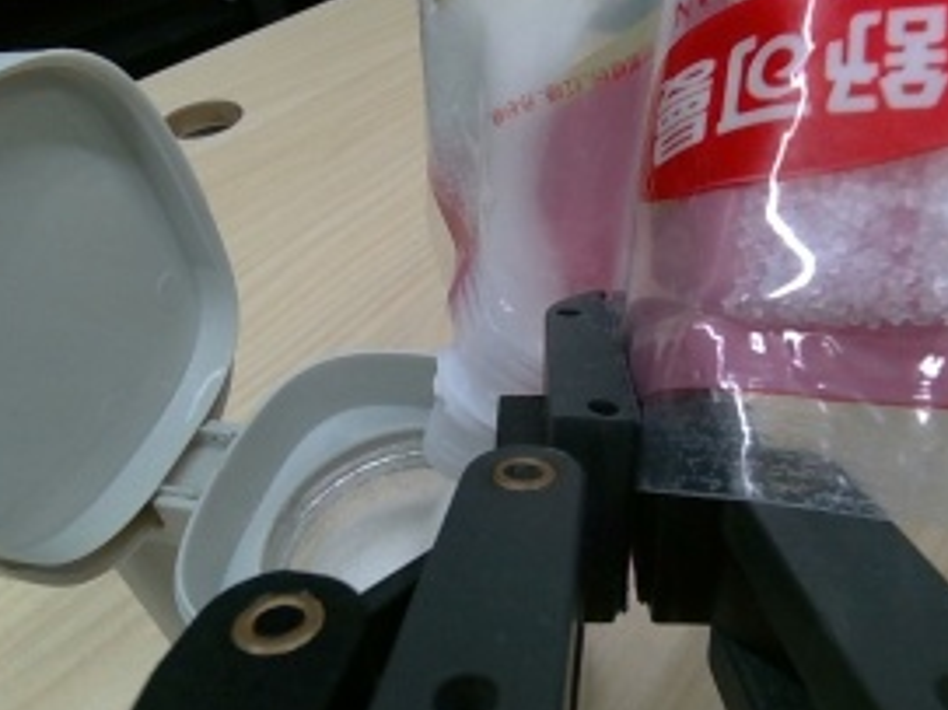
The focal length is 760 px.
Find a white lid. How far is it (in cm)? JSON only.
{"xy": [29, 316], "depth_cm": 12.6}
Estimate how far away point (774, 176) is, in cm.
8.0
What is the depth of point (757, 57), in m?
0.082
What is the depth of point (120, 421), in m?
0.146
